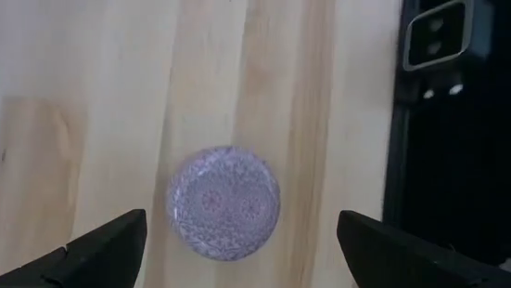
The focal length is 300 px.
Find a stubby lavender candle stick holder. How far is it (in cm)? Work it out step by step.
Pixel: (223, 190)
Endpoints: (191, 247), (257, 158)
Size in the image = sqrt((257 - 191)^2 + (247 - 158)^2) = 111 px
Actual size: about 7.6 cm
Depth = focal length * actual size / size in the image = 300 * 7.6 / 111 = 20.5 cm
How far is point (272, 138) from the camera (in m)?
0.27
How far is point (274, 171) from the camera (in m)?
0.27
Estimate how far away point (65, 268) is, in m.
0.06
